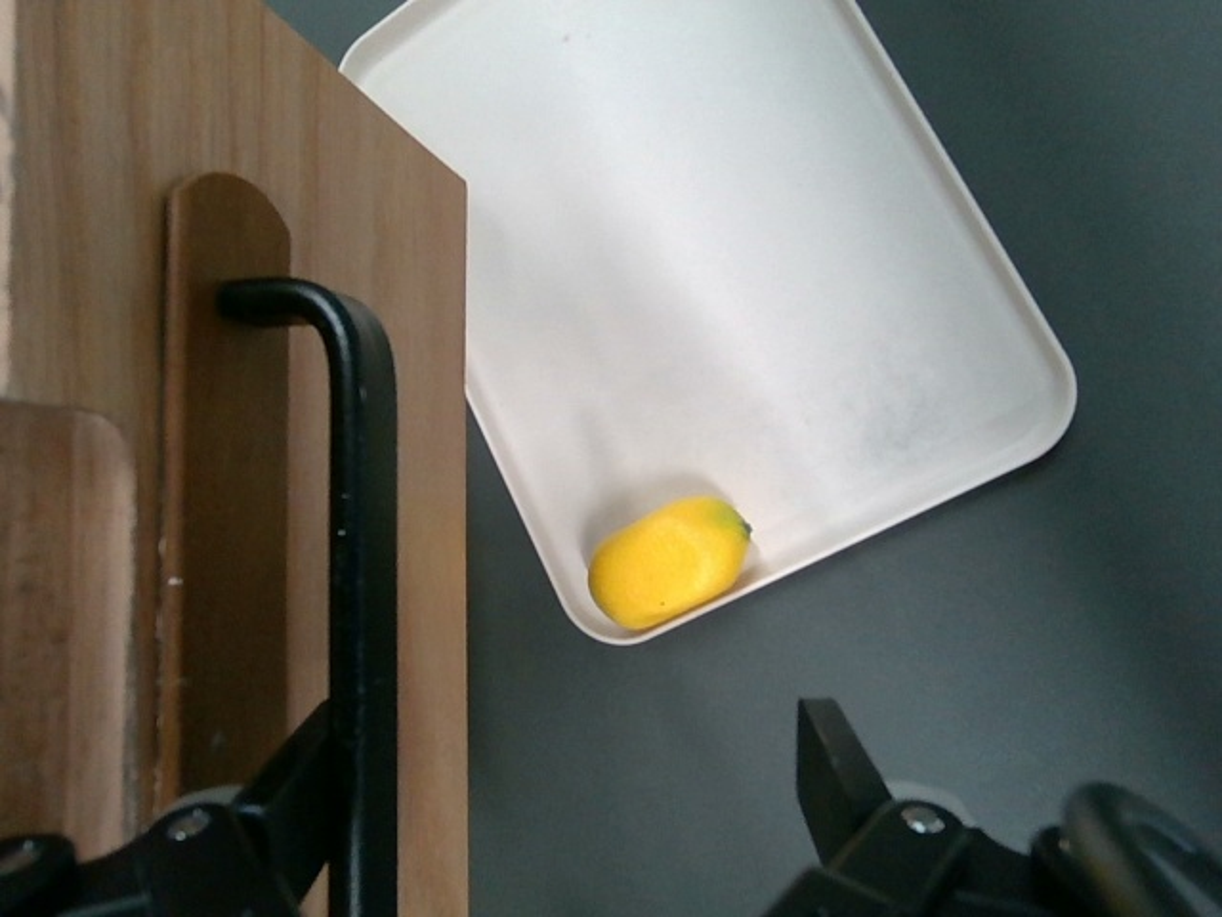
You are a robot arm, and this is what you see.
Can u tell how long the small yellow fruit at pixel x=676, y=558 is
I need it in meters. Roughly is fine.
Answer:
0.08 m
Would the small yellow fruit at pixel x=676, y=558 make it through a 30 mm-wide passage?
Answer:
No
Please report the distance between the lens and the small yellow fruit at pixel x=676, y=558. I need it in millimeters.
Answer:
339 mm
